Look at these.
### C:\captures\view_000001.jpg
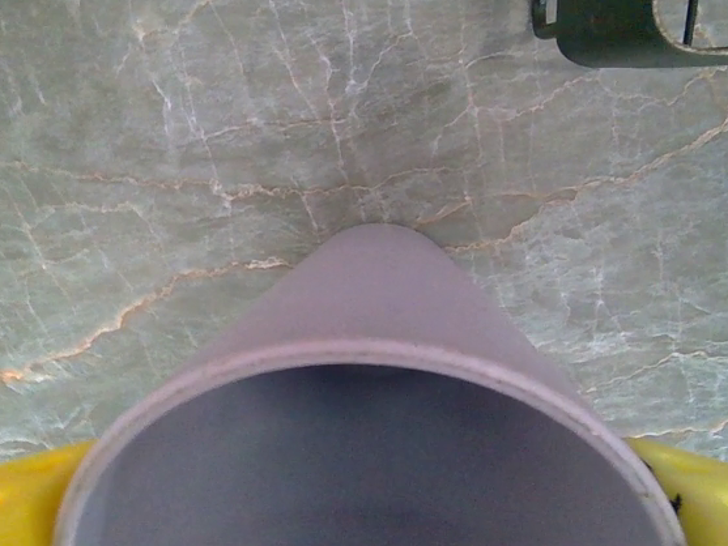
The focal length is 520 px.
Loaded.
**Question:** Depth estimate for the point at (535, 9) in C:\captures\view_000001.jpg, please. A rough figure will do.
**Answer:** approx. 156 mm

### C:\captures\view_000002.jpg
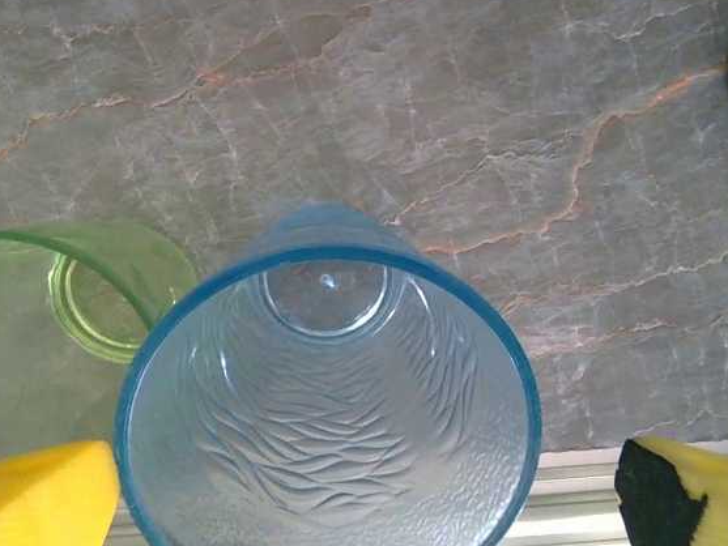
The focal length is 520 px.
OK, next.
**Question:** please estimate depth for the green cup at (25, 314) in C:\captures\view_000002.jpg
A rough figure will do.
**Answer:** approx. 227 mm

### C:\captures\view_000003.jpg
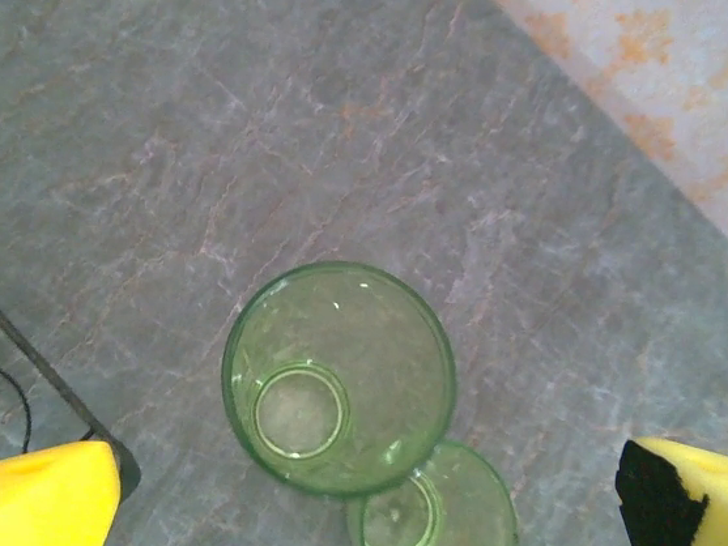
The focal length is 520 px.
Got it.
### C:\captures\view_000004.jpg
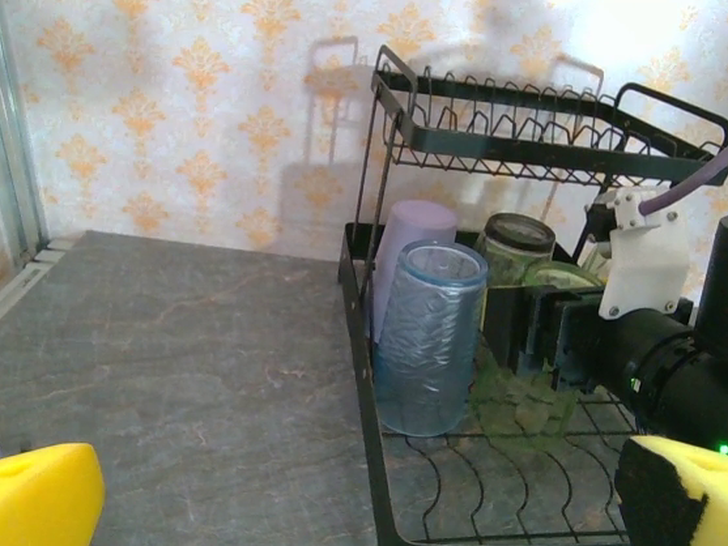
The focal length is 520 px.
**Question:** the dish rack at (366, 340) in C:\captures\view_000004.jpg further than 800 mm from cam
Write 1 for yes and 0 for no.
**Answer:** 0

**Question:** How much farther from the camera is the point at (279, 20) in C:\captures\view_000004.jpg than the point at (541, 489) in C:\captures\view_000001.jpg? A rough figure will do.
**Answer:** 433 mm

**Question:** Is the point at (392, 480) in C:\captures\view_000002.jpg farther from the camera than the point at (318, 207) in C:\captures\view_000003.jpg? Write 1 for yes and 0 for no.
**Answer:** 0

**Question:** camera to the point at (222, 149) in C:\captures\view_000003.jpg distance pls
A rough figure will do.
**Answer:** approx. 356 mm

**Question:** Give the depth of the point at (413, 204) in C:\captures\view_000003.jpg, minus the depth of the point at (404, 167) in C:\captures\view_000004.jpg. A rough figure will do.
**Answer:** -238 mm

